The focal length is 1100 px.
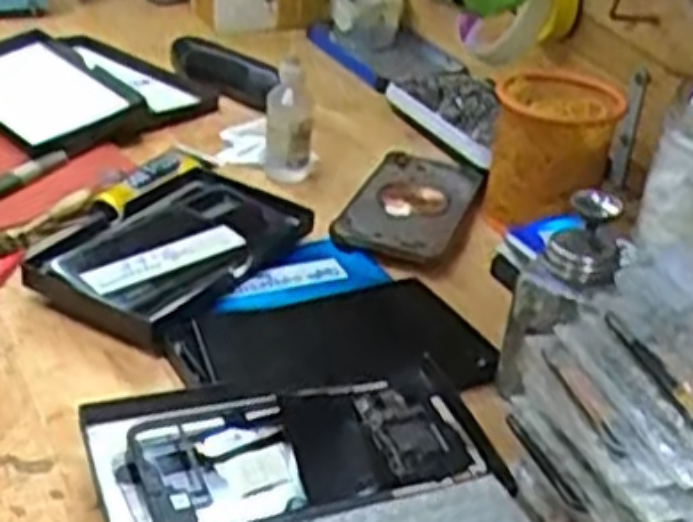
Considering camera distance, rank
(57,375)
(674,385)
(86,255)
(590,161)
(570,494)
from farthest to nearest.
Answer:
(590,161)
(86,255)
(57,375)
(570,494)
(674,385)

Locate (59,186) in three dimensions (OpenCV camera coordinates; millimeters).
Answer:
(-199, -52, 753)

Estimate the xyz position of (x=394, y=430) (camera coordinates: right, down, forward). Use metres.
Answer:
(0.024, 0.083, 0.541)

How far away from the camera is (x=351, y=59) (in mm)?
992

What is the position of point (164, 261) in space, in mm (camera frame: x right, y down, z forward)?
(-108, 0, 651)

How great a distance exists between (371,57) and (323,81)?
49 millimetres

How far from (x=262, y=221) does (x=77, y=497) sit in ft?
0.814

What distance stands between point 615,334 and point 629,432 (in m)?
0.042

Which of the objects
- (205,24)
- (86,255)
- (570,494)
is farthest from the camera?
(205,24)

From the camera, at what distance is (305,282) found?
666 millimetres

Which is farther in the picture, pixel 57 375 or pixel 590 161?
pixel 590 161

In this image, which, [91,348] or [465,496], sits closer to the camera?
[465,496]

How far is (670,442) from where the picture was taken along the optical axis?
429 mm

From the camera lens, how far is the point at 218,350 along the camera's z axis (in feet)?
2.001

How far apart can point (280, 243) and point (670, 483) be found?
0.324 metres

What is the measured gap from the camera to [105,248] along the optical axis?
663 mm

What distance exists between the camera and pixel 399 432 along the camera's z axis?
1.775 ft

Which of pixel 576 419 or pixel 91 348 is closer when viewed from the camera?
pixel 576 419

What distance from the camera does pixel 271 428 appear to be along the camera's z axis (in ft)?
1.761

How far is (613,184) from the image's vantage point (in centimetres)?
81.2

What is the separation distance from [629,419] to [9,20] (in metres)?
0.672

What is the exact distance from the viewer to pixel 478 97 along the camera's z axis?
869 mm
